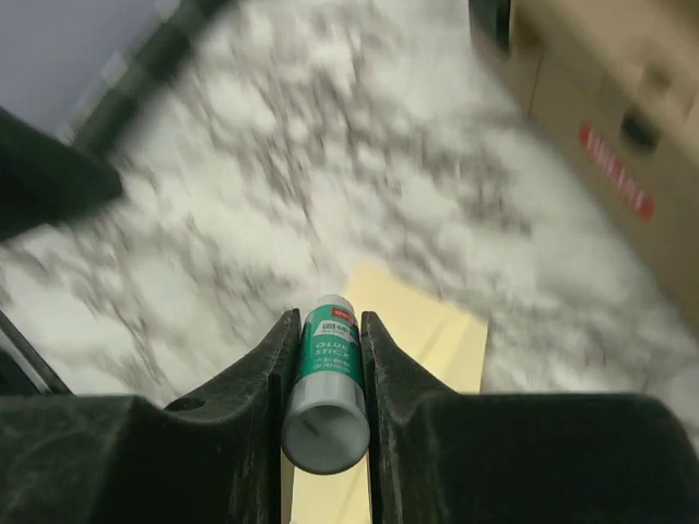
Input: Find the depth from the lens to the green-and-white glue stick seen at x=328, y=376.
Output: 4.1 inches
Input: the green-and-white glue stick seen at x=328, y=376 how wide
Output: 0.7 inches
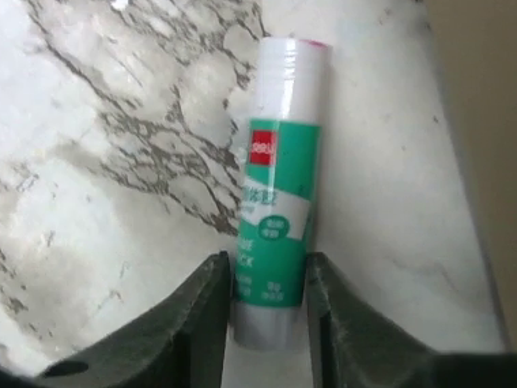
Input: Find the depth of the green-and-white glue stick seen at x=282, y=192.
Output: 5.5 inches
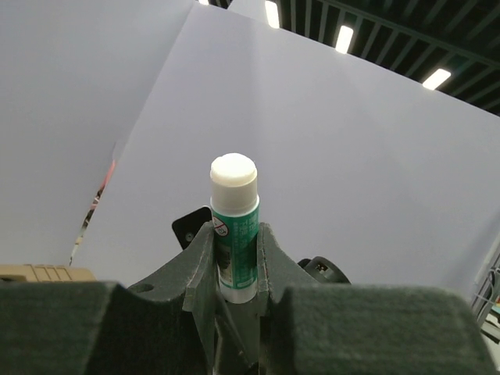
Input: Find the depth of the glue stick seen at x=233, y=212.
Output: 4.7 inches
